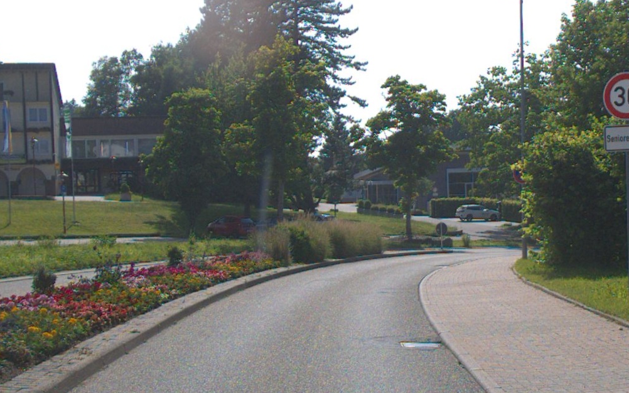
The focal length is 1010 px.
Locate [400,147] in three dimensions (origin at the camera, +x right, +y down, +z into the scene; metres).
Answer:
(5.04, -2.75, 59.07)

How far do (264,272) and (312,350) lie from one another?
13.7 m

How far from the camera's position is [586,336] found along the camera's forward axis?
1118cm

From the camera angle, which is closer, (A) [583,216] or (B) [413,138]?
(A) [583,216]

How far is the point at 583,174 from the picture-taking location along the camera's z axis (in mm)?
21265

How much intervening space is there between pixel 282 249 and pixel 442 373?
732 inches

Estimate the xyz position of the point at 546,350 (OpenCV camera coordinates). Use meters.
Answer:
(2.50, 1.58, 10.77)

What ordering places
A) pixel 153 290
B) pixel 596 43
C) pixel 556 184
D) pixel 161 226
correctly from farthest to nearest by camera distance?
pixel 161 226 > pixel 596 43 > pixel 556 184 > pixel 153 290

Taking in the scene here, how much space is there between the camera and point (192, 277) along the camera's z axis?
746 inches

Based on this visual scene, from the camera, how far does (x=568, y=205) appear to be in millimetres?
21876

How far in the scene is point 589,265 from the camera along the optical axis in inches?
849

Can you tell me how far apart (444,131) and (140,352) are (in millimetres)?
50538

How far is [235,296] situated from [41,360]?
962 centimetres

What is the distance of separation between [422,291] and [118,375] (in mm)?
10960

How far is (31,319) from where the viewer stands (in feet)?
34.5

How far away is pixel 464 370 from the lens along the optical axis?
9.72m

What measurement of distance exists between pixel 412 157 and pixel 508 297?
43901 millimetres

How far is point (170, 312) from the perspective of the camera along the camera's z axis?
48.4ft

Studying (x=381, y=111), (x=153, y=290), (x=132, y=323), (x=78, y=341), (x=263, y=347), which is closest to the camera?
(x=78, y=341)

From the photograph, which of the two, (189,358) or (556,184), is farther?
(556,184)

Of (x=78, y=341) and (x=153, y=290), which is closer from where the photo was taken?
(x=78, y=341)

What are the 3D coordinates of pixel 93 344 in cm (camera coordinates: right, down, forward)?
(-235, 151, 1104)

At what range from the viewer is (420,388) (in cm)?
882
